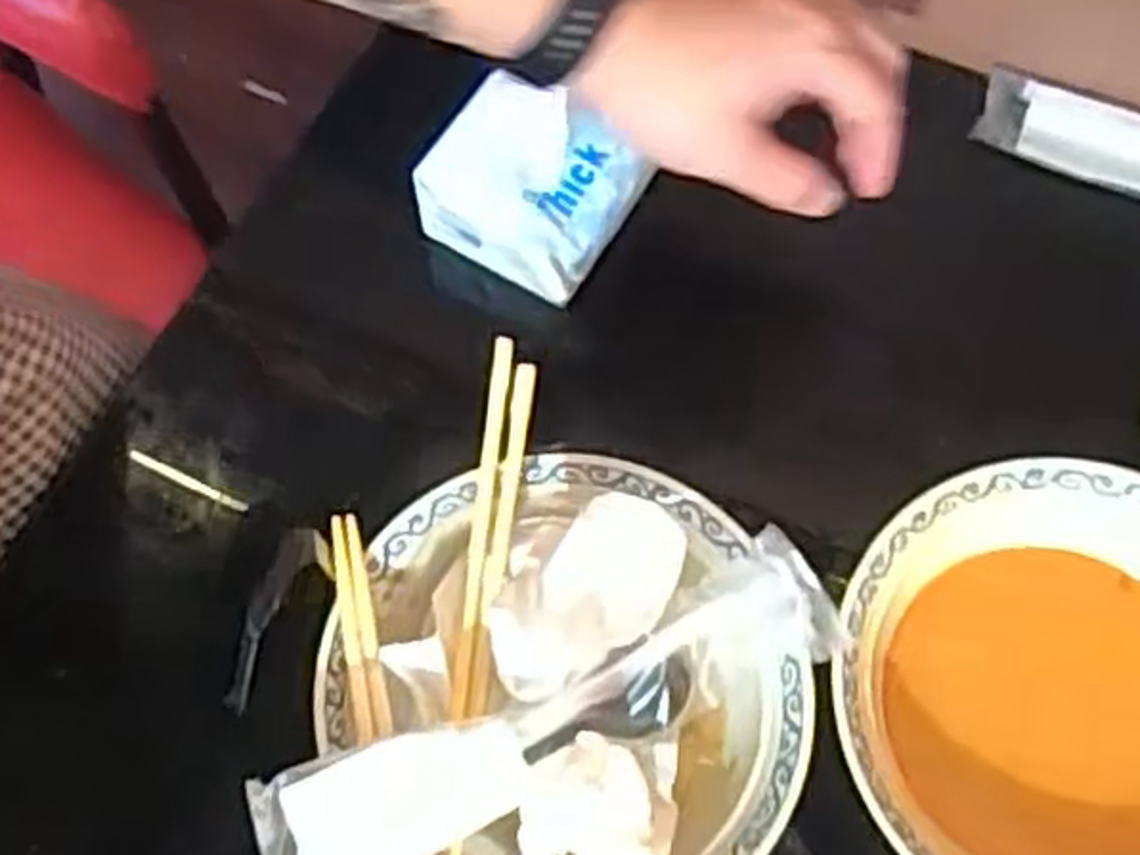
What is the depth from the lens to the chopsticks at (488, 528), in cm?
49.1
